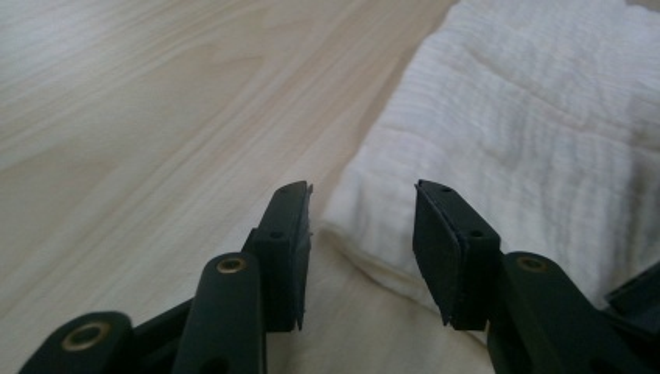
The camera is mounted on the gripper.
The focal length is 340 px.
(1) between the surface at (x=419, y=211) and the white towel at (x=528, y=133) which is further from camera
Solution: The white towel at (x=528, y=133).
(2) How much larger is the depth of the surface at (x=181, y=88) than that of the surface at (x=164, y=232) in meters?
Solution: Approx. 0.029 m.
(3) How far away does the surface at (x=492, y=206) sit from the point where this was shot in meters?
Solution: Approx. 0.140 m.
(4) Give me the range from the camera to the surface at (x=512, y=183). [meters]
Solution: Approx. 0.149 m.
